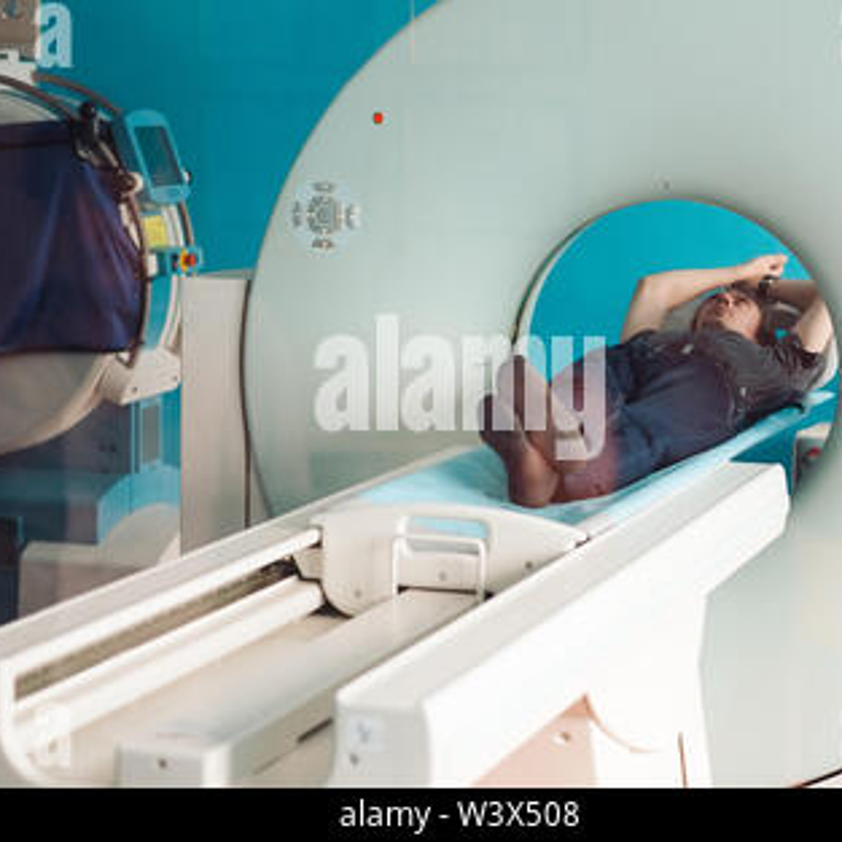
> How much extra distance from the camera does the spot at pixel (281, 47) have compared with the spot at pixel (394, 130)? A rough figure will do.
~2.7 m
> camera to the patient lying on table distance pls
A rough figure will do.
~5.0 m
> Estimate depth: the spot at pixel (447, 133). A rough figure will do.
~4.8 m
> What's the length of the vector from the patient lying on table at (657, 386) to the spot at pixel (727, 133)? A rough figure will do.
~0.7 m
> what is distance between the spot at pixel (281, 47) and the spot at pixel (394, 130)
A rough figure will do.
~2.8 m
